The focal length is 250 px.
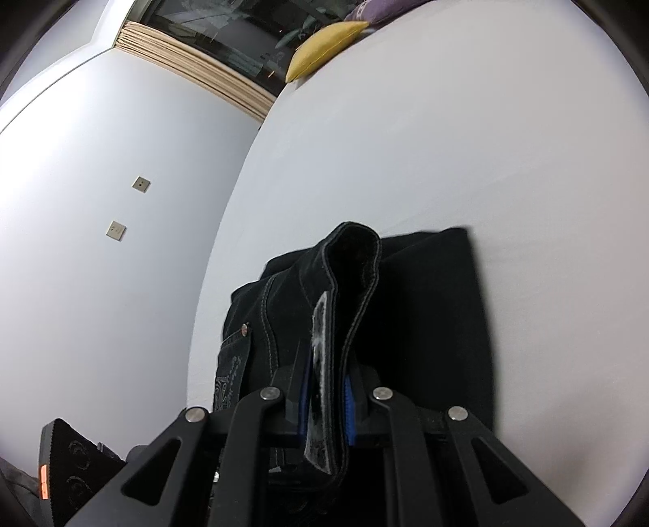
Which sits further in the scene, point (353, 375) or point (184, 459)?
point (353, 375)

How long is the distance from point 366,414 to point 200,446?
0.053 metres

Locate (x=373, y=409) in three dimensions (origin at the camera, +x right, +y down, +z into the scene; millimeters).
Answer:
(17, 44, 77)

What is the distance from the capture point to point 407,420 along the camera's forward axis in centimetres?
6.6

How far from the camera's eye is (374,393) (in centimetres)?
8.1

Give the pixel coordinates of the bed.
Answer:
[446,142]

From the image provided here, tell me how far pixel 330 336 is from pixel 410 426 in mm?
47

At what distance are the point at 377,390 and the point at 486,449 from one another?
0.150ft

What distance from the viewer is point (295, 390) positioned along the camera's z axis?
84 mm

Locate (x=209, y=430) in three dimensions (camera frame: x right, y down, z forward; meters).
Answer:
(-0.036, 0.048, 0.063)

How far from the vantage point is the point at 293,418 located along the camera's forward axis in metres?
0.072

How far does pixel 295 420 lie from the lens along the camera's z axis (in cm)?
7.2

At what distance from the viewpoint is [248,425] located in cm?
6.3

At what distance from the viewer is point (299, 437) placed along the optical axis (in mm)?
67

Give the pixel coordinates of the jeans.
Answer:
(429, 292)

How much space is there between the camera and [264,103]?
1805 millimetres

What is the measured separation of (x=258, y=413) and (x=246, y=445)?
0.60 inches
